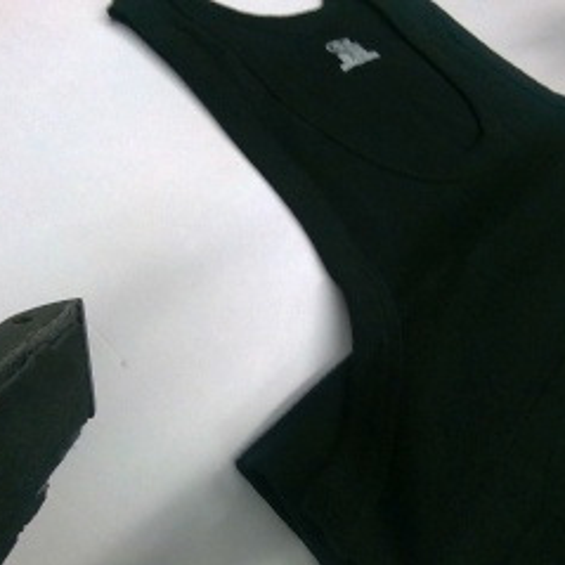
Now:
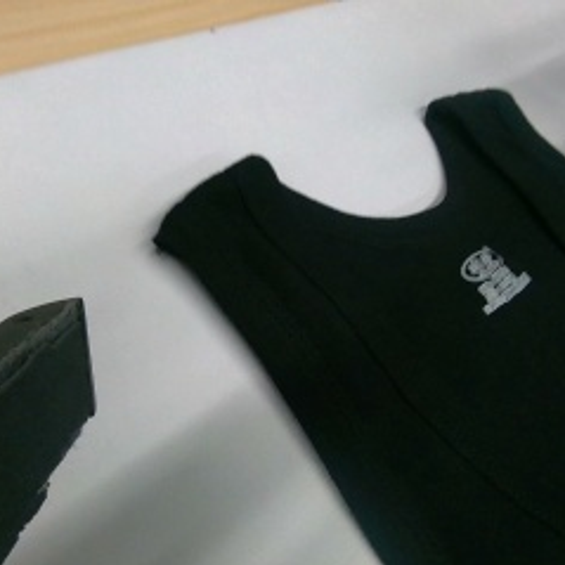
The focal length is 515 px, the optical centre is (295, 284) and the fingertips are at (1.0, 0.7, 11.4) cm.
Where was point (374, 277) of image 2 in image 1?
[263, 44]
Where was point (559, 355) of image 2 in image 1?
[396, 94]
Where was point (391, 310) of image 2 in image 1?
[273, 60]
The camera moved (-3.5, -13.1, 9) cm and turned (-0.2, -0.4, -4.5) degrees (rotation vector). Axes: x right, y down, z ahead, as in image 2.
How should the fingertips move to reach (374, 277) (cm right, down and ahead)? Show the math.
Same point in image 1: (263, 44)
Lens distortion: small
Without the rotation = (263, 44) rotated by (0.2, 0.4, 4.5) degrees = (286, 40)
Shift in y = 40 − 277 = -237 px
Pixels from centre = 40 − 284 = -244 px
Depth = (focal length × move down − pixels from centre × move ahead) / shift = (515 × (-13.1) − (-244) × 9) / (-237) = (-6746.5 − (-2196)) / (-237) = -4550.5 / (-237) = 19.2 cm
Right of the camera = (x − centre x) × depth / focal length = (374 − 295) × 19.2 / 515 = 2.9 cm
Down from the camera = (y − centre y) × depth / focal length = (277 − 284) × 19.2 / 515 = -0.3 cm
From the fingertips = (right, down, depth) − fingertips = (2.9, -0.3, 19.2) − (1.0, 0.7, 11.4) = (1.9, -1.0, 7.8) cm
Between the fingers? no
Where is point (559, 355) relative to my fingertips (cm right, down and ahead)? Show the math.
Same point in image 1: (396, 94)
Lens distortion: small
Without the rotation = (396, 94) rotated by (0.2, 0.4, 4.5) degrees = (415, 100)
Shift in y = 100 − 355 = -255 px
Pixels from centre = 100 − 284 = -184 px
Depth = (focal length × move down − pixels from centre × move ahead) / shift = (515 × (-13.1) − (-184) × 9) / (-255) = (-6746.5 − (-1656)) / (-255) = -5090.5 / (-255) = 20.0 cm
Right of the camera = (x − centre x) × depth / focal length = (559 − 295) × 20.0 / 515 = 10.3 cm
Down from the camera = (y − centre y) × depth / focal length = (355 − 284) × 20.0 / 515 = 2.8 cm
From the fingertips = (right, down, depth) − fingertips = (10.3, 2.8, 20.0) − (1.0, 0.7, 11.4) = (9.3, 2.1, 8.6) cm
Between the fingers? no
